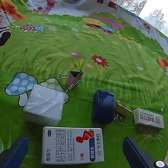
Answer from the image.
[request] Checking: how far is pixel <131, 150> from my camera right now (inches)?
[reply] 3.4
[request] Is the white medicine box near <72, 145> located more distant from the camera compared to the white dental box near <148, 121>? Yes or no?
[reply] no
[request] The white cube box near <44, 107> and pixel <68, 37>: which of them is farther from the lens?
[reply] pixel <68, 37>
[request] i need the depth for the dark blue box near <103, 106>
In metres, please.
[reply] 0.181
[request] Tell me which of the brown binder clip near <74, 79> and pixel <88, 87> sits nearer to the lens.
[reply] brown binder clip near <74, 79>
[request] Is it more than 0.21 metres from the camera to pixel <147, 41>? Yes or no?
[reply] yes
